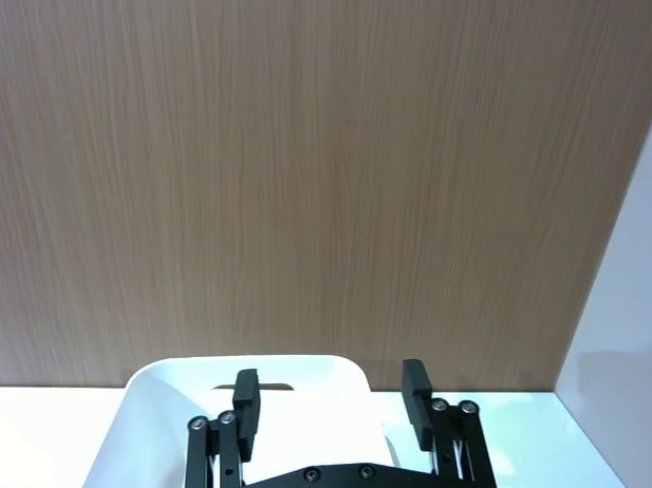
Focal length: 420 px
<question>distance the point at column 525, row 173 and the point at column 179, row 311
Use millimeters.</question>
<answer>366 mm.</answer>
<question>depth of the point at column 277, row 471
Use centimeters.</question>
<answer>38.7 cm.</answer>
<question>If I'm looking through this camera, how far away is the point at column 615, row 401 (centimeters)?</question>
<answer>41.2 cm.</answer>
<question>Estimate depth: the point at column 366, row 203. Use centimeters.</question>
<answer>38.8 cm.</answer>
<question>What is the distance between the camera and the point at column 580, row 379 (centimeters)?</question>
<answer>46.1 cm.</answer>
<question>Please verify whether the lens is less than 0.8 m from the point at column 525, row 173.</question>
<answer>Yes.</answer>
